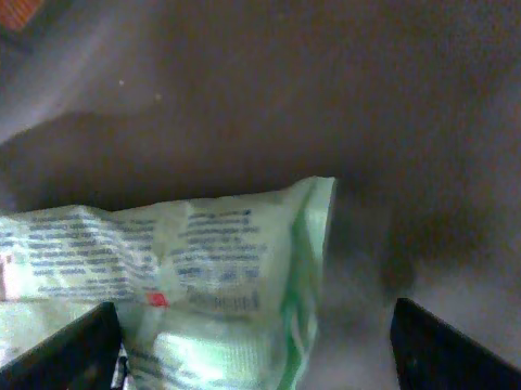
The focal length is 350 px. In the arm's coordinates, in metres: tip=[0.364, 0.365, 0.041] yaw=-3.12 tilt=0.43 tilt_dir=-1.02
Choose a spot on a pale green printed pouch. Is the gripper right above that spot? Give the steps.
Pale green printed pouch: at (205, 264)
Going straight down, the gripper lands at: (255, 320)
Gap right in the picture ≈ -0.010 m
Gap up in the picture ≈ 0.018 m
Picture right, in the arm's axes = (cos(yaw), sin(yaw)) = (cos(-3.12), sin(-3.12)) = (-1.000, -0.022)
Picture up, in the arm's axes = (-sin(yaw), cos(yaw)) = (0.022, -1.000)
Move = gap right × picture right + gap up × picture up = -0.010 × (-1.000, -0.022) + 0.018 × (0.022, -1.000) = (0.010, -0.018) m
Target = tip + move = (0.364, 0.365) + (0.010, -0.018) = (0.374, 0.347) m
Length of the move = √(0.010² + (-0.018)²) = 0.021 m
Lined up (within 0.02 m)? 0.021 ≥ 0.02, so no
